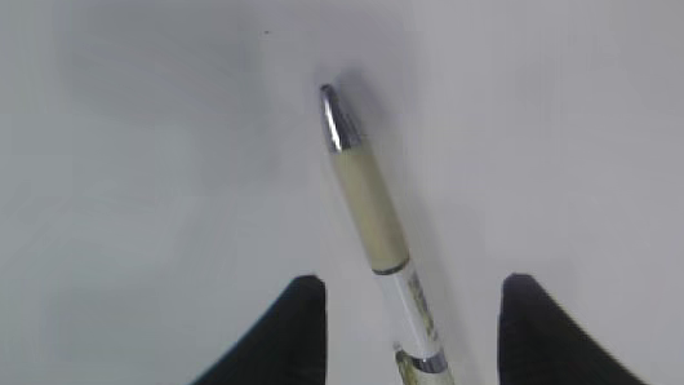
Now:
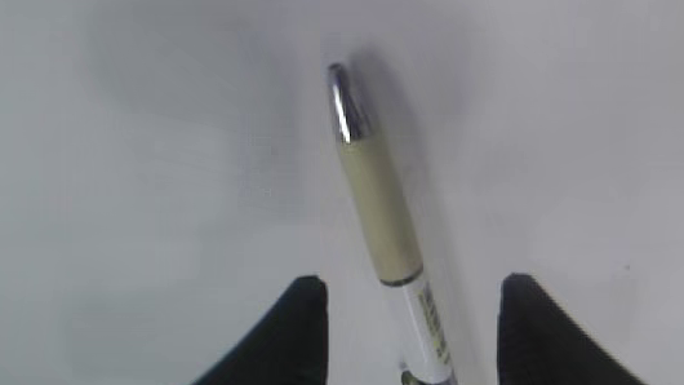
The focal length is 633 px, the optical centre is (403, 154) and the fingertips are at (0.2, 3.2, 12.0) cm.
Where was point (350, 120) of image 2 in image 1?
[341, 132]
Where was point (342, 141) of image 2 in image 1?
[334, 150]
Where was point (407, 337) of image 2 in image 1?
[399, 319]
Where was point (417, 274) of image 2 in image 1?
[405, 262]
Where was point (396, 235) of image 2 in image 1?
[385, 229]
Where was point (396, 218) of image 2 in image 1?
[385, 215]
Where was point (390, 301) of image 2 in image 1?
[382, 288]
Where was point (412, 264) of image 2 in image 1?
[401, 254]
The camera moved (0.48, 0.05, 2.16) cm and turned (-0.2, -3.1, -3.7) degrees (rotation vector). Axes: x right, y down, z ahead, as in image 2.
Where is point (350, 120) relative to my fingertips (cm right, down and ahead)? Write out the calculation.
Same point in image 1: (341, 132)
Lens distortion: small
Without the rotation = (341, 132) rotated by (0.2, 3.1, 3.7) degrees = (377, 127)
Parallax in x = 377 - 350 = 27 px
Pixels from centre = 377 - 403 = -26 px
Depth = (focal length * move right - pixels from centre * move ahead) / parallax = (633 * 0.48 - (-26) * 2.16) / 27 = (303.84 - (-56.16)) / 27 = 360 / 27 = 13.3 cm
Right of the camera = (x - centre x) * depth / focal length = (350 - 403) * 13.3 / 633 = -1.1 cm
Down from the camera = (y - centre y) * depth / focal length = (120 - 154) * 13.3 / 633 = -0.7 cm
Offset = (right, down, depth) - fingertips = (-1.1, -0.7, 13.3) - (0.2, 3.2, 12.0) = (-1.3, -3.9, 1.3) cm
If I closed now, would that point be between the fingertips? no
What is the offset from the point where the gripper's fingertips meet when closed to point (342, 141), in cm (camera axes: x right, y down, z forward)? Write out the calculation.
Same point in image 1: (334, 150)
Lens distortion: small
Without the rotation = (334, 150) rotated by (0.2, 3.1, 3.7) degrees = (369, 144)
Parallax in x = 369 - 342 = 27 px
Pixels from centre = 369 - 403 = -34 px
Depth = (focal length * move right - pixels from centre * move ahead) / parallax = (633 * 0.48 - (-34) * 2.16) / 27 = (303.84 - (-73.44)) / 27 = 377.28 / 27 = 14.0 cm
Right of the camera = (x - centre x) * depth / focal length = (342 - 403) * 14.0 / 633 = -1.3 cm
Down from the camera = (y - centre y) * depth / focal length = (141 - 154) * 14.0 / 633 = -0.3 cm
Offset = (right, down, depth) - fingertips = (-1.3, -0.3, 14.0) - (0.2, 3.2, 12.0) = (-1.5, -3.5, 2.0) cm
If I closed now, would that point be between the fingertips? no
